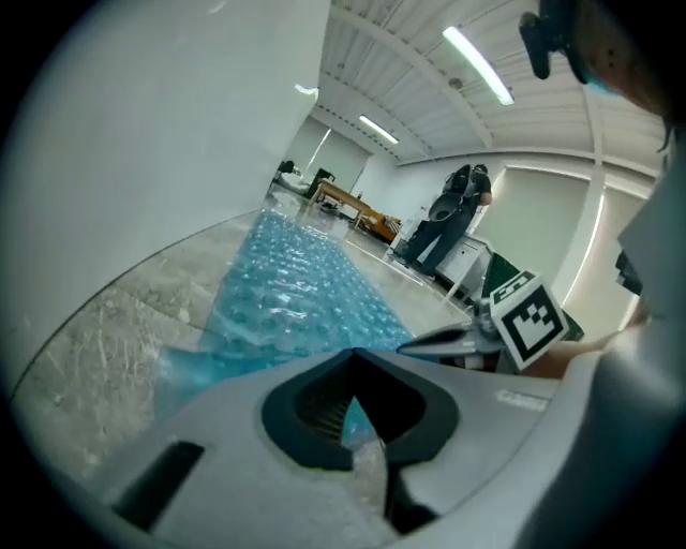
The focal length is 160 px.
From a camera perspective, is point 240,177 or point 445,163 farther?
point 445,163

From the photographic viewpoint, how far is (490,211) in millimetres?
2154

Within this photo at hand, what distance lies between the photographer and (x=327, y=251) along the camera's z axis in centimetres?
62.9

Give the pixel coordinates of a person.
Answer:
(456, 213)

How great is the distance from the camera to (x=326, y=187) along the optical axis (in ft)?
7.40

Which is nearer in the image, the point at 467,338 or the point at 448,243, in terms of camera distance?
the point at 467,338

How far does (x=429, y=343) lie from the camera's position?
190 millimetres

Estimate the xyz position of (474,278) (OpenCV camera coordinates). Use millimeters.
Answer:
(1699, 39, 1887)

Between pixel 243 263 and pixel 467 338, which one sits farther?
pixel 243 263

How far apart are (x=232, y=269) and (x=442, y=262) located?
2.41 metres

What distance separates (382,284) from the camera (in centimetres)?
64.3

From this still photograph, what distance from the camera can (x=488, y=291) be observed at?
1392 millimetres

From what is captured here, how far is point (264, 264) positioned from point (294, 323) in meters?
0.16

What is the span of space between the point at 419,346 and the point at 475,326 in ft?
0.24

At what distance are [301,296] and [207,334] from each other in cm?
17.4

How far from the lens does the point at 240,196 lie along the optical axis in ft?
1.37

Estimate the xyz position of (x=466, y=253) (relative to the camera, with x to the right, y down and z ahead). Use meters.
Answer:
(1.514, -0.279, 1.815)

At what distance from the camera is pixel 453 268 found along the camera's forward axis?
1922 mm
